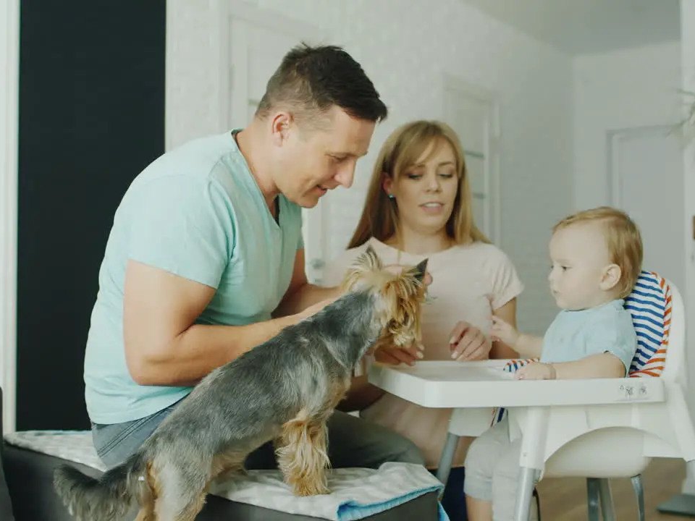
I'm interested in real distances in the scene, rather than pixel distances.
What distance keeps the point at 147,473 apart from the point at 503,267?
1.40 metres

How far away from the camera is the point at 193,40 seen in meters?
3.52

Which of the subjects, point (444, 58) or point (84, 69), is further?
point (444, 58)

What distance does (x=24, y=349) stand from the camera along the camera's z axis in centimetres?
279

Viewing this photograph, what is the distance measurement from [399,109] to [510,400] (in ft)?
12.1

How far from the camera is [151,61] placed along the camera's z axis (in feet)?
10.8

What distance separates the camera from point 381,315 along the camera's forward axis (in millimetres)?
1486

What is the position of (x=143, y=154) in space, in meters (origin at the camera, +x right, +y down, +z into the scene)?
(-0.87, -0.45, 3.27)

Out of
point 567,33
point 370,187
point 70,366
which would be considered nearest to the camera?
point 370,187

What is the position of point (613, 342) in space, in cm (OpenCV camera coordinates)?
(55, 17, 157)

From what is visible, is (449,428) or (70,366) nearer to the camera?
(449,428)

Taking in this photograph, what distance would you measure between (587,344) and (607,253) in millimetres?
221

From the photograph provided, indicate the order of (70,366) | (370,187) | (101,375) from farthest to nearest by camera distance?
(70,366), (370,187), (101,375)

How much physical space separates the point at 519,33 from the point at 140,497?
18.9 ft

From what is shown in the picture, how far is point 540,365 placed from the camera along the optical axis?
147 centimetres

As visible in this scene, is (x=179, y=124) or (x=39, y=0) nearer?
(x=39, y=0)

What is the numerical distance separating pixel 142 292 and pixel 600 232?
101 centimetres

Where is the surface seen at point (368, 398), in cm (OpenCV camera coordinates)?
(6, 40, 220)

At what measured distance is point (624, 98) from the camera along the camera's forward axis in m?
6.70

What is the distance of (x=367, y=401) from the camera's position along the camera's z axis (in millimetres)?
2214

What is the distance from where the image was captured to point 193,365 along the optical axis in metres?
1.43

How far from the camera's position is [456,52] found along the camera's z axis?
17.8ft

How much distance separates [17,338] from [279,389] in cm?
176
